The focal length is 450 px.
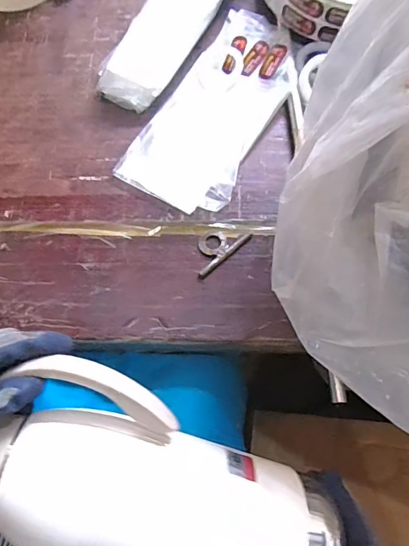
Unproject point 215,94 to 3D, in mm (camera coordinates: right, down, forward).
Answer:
(11, -208, 559)

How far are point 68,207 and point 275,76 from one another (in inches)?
11.45

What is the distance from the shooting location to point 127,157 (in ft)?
1.715

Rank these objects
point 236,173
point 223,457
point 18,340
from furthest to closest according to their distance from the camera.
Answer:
point 236,173, point 223,457, point 18,340

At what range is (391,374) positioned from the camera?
30.0cm

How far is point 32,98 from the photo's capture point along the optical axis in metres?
0.556

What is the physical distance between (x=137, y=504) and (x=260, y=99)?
456 mm

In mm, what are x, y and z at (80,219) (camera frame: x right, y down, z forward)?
(-138, -58, 494)

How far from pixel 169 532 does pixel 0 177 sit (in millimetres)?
420

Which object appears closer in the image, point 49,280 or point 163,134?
point 49,280

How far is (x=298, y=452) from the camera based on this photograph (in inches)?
25.29

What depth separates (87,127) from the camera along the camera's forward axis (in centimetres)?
54.3

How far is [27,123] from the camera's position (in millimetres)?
545

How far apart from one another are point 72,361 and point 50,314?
0.128 m

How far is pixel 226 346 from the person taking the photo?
1.532ft

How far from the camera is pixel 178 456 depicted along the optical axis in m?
0.349

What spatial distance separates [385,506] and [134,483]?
14.66 inches

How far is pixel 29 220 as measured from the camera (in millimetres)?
495

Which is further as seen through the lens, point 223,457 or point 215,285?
point 215,285

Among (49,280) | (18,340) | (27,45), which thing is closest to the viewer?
(18,340)

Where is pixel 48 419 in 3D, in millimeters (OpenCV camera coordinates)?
(-126, 118, 341)

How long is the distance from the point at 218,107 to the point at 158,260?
20.2 cm

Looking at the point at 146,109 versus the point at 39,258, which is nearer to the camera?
the point at 39,258
